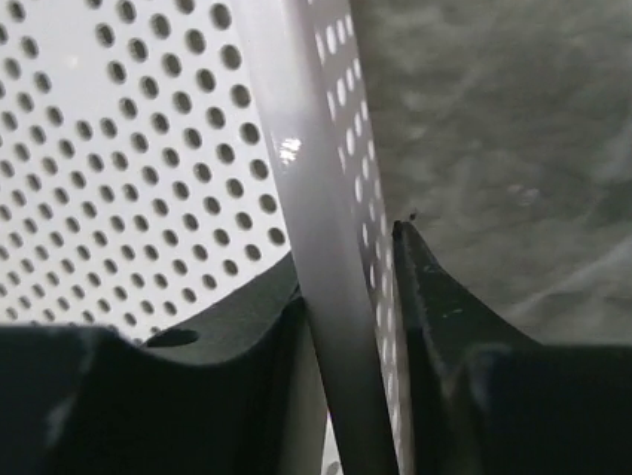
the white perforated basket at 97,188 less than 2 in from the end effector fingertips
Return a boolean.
false
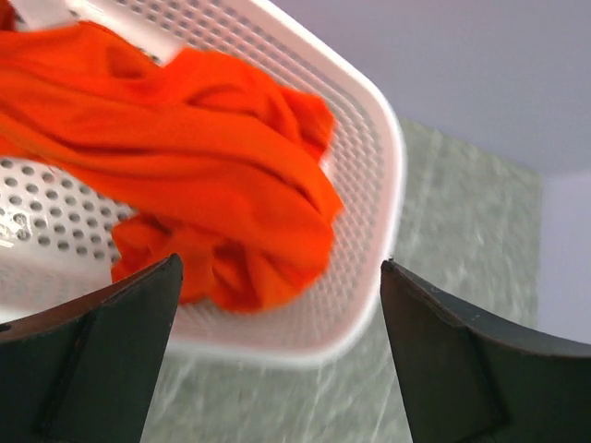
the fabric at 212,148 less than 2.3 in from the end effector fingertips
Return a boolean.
false
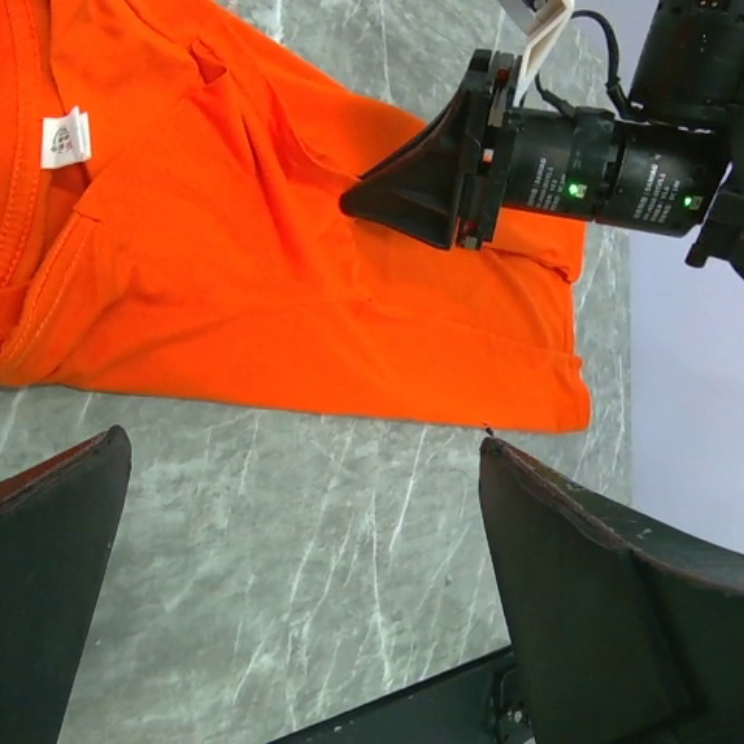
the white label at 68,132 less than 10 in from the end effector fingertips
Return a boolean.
true
